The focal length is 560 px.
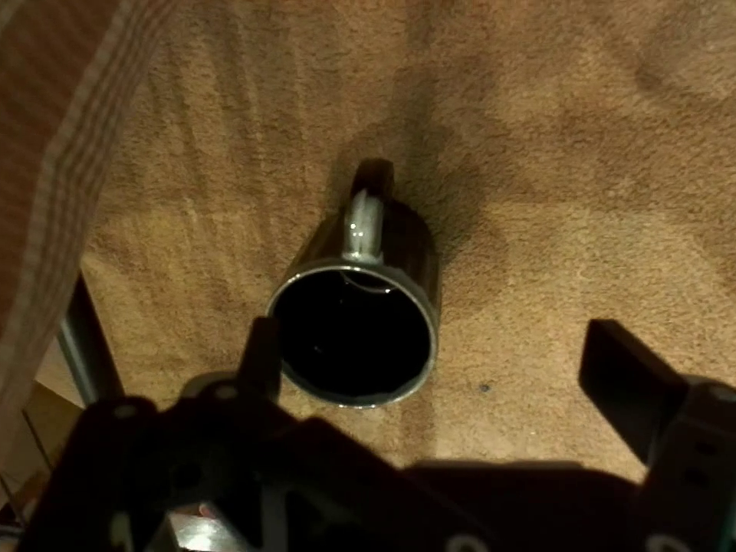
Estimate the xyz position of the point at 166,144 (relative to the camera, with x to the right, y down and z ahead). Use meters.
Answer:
(-0.106, -0.070, 0.290)

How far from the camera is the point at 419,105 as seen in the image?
0.864 feet

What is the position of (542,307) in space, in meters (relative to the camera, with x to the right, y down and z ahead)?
(0.091, 0.017, 0.304)

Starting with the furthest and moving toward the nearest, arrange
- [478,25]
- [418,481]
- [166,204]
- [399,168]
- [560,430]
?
[560,430] → [166,204] → [399,168] → [478,25] → [418,481]

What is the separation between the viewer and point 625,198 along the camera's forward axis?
271 millimetres

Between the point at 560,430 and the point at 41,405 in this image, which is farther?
the point at 41,405

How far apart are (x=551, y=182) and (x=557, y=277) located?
5.1 cm

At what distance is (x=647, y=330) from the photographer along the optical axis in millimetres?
302

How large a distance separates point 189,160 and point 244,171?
0.101ft

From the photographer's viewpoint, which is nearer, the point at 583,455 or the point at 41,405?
the point at 583,455

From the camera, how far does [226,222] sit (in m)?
0.307

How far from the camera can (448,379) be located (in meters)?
0.336

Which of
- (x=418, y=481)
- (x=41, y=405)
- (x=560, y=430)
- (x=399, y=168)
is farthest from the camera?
(x=41, y=405)

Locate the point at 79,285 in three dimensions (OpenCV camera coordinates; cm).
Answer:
(-9.3, 0.3, 17.4)

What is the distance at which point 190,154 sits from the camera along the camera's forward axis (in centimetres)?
29.1

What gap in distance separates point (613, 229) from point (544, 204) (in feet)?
0.114

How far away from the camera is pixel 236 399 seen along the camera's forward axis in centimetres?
11.1

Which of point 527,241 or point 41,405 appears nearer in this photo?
point 527,241

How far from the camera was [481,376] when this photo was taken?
0.332 metres

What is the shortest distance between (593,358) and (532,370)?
171 millimetres

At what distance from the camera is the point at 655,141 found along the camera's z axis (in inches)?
10.12

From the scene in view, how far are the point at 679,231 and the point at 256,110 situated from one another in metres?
0.209

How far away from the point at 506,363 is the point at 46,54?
0.882ft
